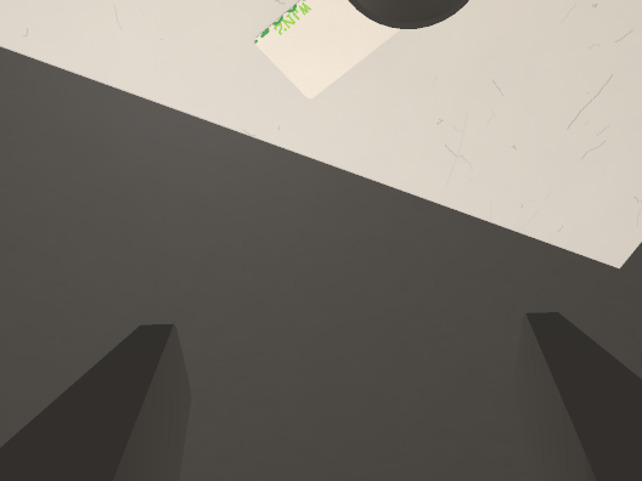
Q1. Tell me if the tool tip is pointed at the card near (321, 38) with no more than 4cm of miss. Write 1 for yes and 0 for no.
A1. 0

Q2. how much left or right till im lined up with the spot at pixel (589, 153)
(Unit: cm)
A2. About 17.1cm right, I think.

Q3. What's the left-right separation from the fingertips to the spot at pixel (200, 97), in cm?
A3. I'd say 9.7cm left.

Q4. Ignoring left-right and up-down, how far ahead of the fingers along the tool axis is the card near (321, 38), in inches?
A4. Looks like 13.9in.

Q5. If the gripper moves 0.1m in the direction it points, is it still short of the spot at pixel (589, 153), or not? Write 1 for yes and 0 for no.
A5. 1

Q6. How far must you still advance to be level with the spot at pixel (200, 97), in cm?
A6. 35.4cm more.

